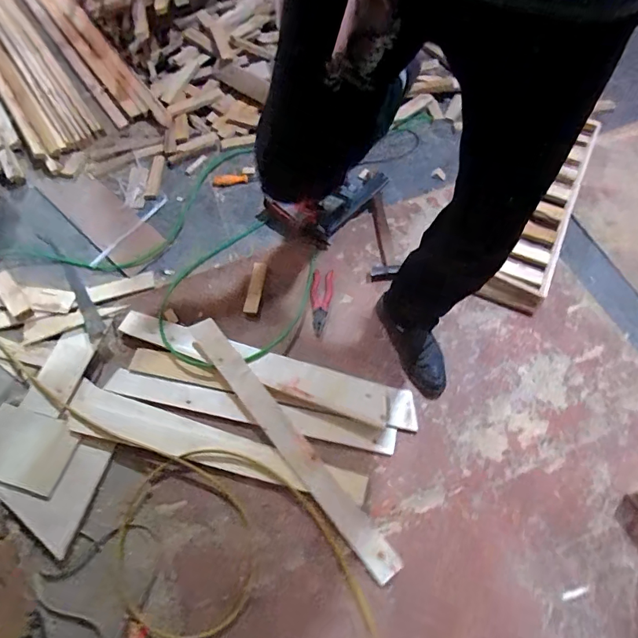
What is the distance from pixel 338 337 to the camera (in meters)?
1.134

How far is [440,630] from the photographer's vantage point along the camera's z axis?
0.827m

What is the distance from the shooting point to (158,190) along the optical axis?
1326 millimetres

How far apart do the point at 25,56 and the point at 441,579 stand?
6.862 feet

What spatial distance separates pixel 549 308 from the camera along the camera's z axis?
1135mm

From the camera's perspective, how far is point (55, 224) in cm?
128.2

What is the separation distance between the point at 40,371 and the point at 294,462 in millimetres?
678

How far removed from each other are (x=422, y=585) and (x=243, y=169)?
3.970ft

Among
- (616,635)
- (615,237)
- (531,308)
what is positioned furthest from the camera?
(615,237)

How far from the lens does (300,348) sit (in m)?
1.121

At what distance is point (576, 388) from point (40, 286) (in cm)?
142.2

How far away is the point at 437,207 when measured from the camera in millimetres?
1297

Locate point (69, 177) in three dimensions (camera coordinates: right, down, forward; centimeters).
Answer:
(-77.5, -44.0, 134.0)

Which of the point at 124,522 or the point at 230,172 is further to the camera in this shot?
the point at 230,172

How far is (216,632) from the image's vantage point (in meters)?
0.841

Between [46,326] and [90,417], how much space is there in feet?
0.935

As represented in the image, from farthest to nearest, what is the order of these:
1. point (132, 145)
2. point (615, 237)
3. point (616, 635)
point (132, 145) > point (615, 237) > point (616, 635)

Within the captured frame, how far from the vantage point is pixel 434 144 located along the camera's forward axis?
141.7cm

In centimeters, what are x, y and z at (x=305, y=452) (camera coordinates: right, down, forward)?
(-3.0, 29.3, 94.5)

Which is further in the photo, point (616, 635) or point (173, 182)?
point (173, 182)

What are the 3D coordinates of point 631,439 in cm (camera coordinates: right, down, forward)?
(71.1, 27.4, 97.9)

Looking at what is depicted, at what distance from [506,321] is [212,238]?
845 millimetres

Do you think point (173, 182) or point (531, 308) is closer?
point (531, 308)
